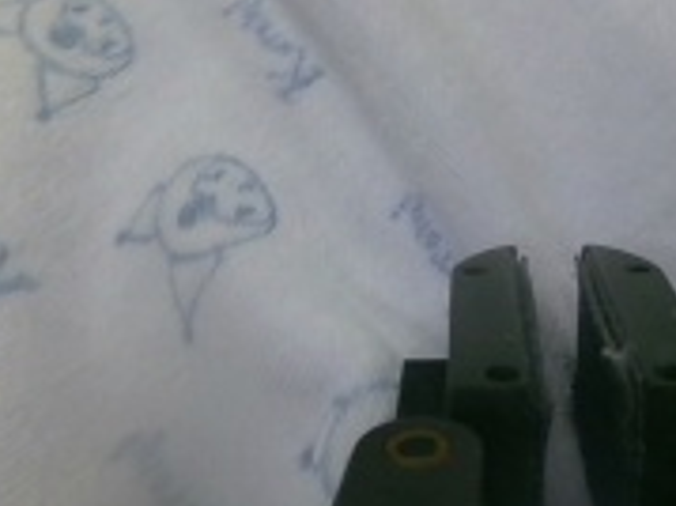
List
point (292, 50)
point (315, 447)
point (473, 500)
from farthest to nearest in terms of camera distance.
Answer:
point (292, 50), point (315, 447), point (473, 500)

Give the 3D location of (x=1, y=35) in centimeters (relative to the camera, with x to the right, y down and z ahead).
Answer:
(-5.4, -3.5, 14.5)

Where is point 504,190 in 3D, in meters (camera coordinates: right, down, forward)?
(0.023, -0.008, 0.110)

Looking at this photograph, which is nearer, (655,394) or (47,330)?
(655,394)

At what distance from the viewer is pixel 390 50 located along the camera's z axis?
5.04 inches

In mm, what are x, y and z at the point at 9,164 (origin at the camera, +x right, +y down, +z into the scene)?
(-46, -13, 126)

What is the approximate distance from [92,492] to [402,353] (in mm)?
39

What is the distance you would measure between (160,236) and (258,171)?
0.016m

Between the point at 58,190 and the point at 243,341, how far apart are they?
38 mm

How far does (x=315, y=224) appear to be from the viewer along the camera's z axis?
110 millimetres

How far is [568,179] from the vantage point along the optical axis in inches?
4.37

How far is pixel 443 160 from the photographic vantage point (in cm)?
11.4

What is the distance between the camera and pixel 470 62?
12.7cm

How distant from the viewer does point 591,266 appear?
0.093 m

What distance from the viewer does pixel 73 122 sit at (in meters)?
0.129

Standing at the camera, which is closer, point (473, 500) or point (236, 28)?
point (473, 500)

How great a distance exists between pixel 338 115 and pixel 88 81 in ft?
0.131

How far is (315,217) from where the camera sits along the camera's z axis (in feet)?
0.364

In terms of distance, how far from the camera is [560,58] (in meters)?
0.126

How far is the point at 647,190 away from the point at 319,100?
5.0cm

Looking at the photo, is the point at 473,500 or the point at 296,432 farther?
the point at 296,432

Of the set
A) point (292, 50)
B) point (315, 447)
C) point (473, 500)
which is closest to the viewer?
point (473, 500)

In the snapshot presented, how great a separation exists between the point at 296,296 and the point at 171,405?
20mm
